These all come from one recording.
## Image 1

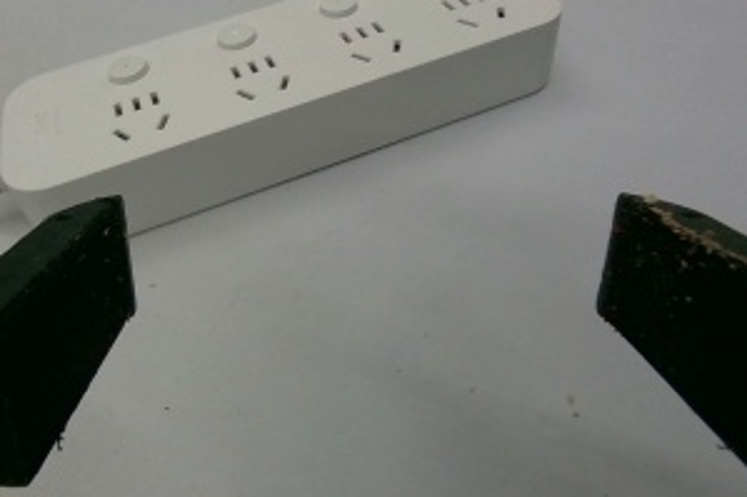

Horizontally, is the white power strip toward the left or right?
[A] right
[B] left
[B] left
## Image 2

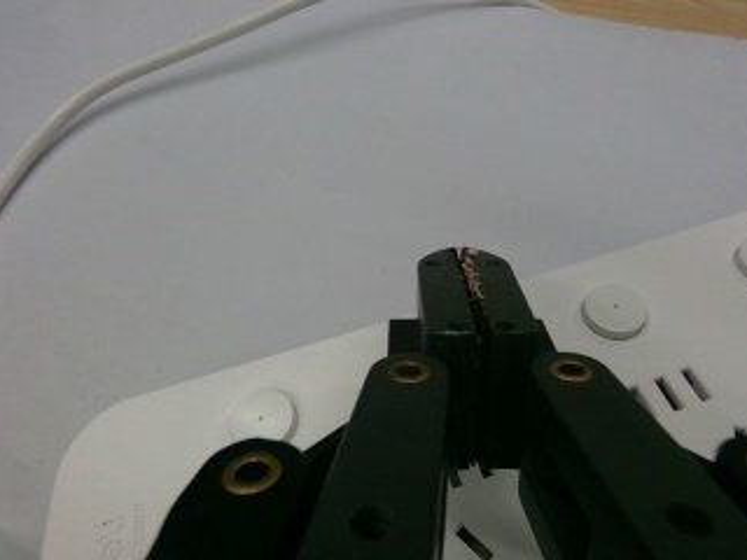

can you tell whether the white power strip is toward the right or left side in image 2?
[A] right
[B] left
[A] right
